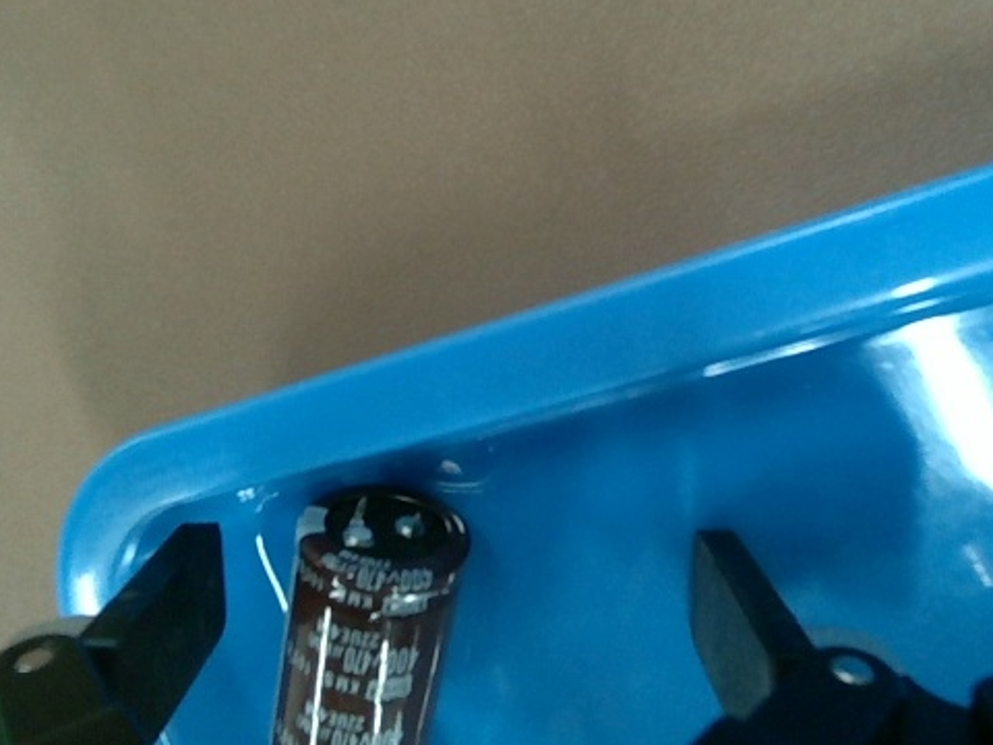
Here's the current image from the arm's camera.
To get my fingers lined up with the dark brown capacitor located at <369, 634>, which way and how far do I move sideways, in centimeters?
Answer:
1.2 left
